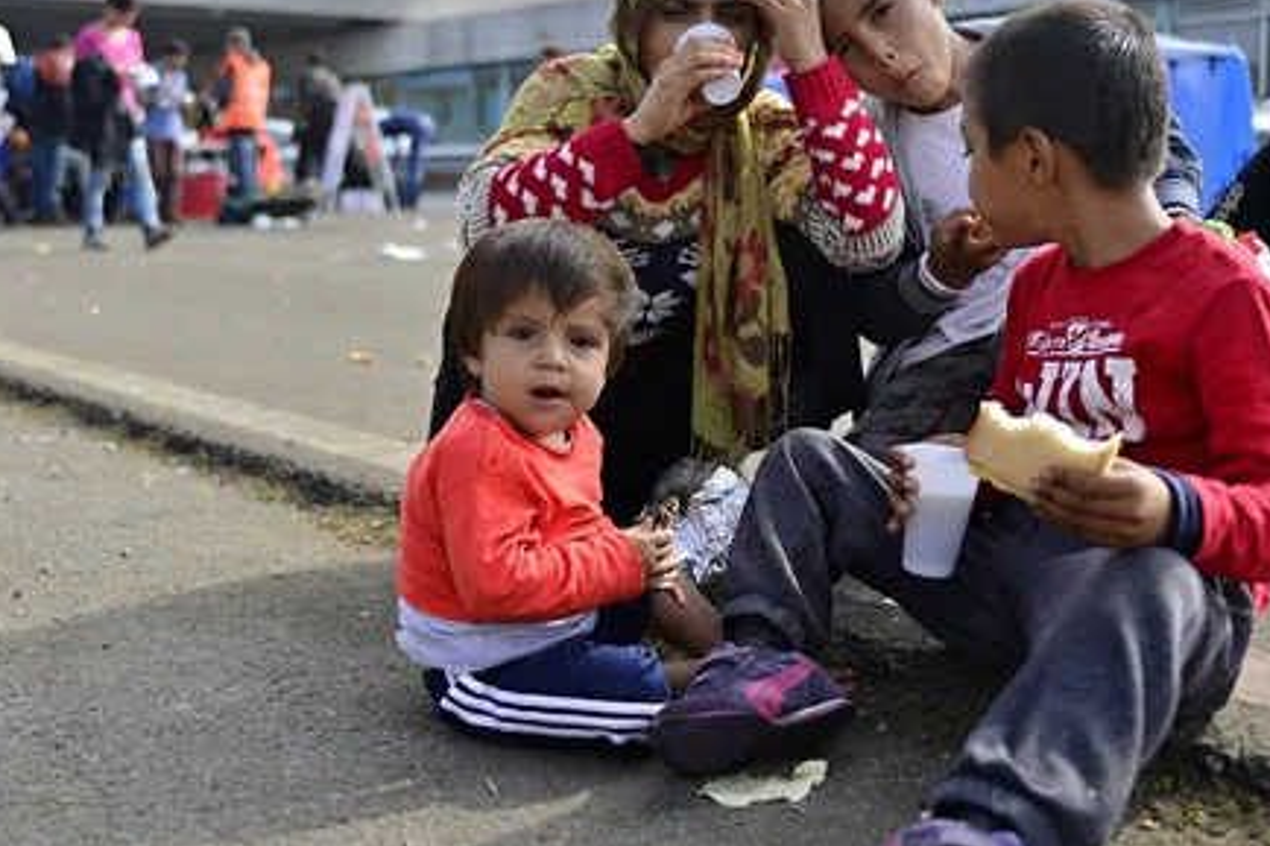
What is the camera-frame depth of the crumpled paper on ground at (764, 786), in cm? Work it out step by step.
Edge pixels: (699, 793), (828, 766)
Real span across the line of sight ≈ 18.2 cm
Span in pixels = √((828 - 699)² + (793 - 766)²) = 132 px
Focal length ≈ 1560 px
Distance = focal length · real span / span in pixels = 1560 · 18.2 / 132 = 215.1 cm
